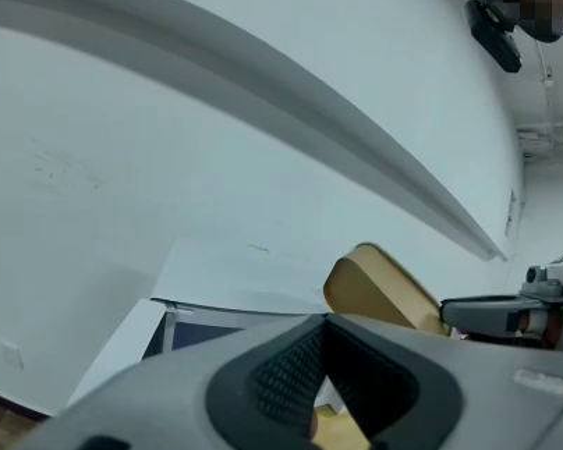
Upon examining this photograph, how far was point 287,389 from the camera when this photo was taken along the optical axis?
0.072 metres

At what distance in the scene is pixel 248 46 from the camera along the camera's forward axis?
451 mm

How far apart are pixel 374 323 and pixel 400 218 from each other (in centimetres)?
98.3

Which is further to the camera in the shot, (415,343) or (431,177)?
(431,177)

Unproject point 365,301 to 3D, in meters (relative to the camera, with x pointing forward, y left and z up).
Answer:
(0.213, -0.091, -0.086)

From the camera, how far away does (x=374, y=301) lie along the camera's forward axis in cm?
20.4

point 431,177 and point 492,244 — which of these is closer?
point 431,177

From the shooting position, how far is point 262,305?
290 millimetres

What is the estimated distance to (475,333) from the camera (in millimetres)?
143

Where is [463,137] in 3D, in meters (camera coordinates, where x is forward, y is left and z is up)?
(0.832, -0.977, 0.483)

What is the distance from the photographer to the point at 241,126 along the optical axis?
1.940 ft

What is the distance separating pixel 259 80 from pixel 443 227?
1331 mm

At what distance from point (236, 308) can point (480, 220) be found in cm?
162.8

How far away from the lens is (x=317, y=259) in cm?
76.0

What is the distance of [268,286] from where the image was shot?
369 mm

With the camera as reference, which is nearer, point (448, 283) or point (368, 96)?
point (368, 96)

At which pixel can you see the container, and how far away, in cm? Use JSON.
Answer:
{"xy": [376, 284], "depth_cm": 20.3}

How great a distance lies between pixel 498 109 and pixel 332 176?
192.2 centimetres
